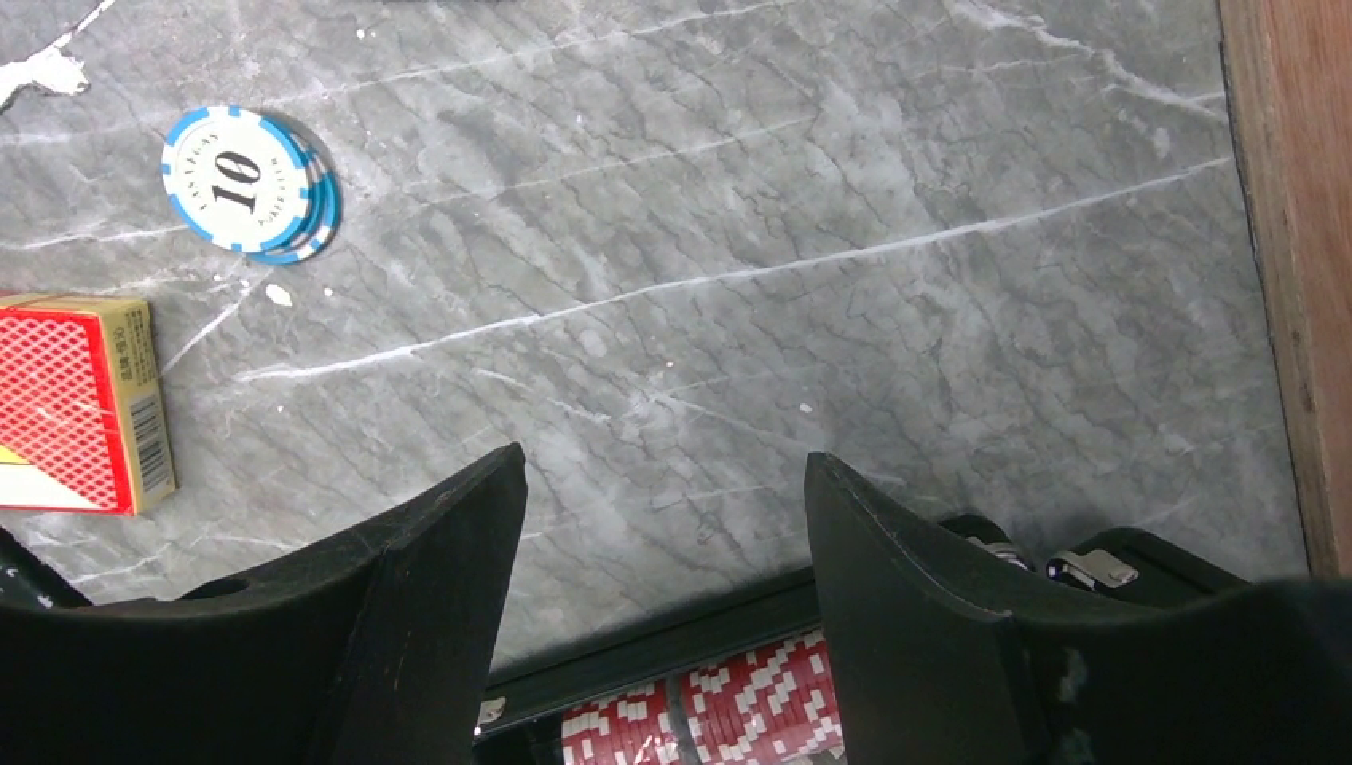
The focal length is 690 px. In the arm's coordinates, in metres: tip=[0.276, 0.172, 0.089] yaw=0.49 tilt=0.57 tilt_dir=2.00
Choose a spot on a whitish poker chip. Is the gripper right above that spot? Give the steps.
Whitish poker chip: pixel (231, 163)
Going straight down, the gripper lands at: (662, 362)
Offset right in the image ≈ -0.120 m
Offset up in the image ≈ 0.063 m
Image right, in the arm's axes = (cos(yaw), sin(yaw)) = (cos(0.49), sin(0.49)) = (0.882, 0.471)
Image up, in the arm's axes = (-sin(yaw), cos(yaw)) = (-0.471, 0.882)
Move = offset right × image right + offset up × image up = -0.120 × (0.882, 0.471) + 0.063 × (-0.471, 0.882) = (-0.136, -0.001) m
Goal = tip + move = (0.276, 0.172) + (-0.136, -0.001) = (0.140, 0.171) m
Distance to move = √((-0.136)² + (-0.001)²) = 0.136 m
Lined up (within 0.02 m)? 0.136 ≥ 0.02, so no
